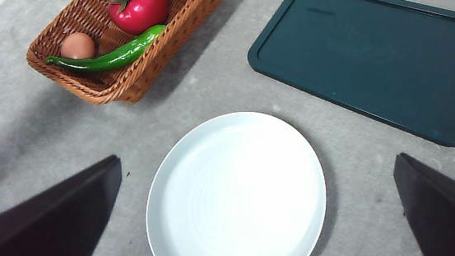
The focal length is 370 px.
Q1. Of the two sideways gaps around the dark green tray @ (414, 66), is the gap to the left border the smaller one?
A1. no

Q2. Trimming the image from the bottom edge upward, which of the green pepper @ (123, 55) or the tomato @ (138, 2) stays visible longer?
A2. the tomato

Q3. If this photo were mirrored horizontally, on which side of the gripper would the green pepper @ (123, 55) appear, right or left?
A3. right

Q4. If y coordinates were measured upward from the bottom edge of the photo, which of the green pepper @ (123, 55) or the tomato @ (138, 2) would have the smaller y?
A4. the green pepper

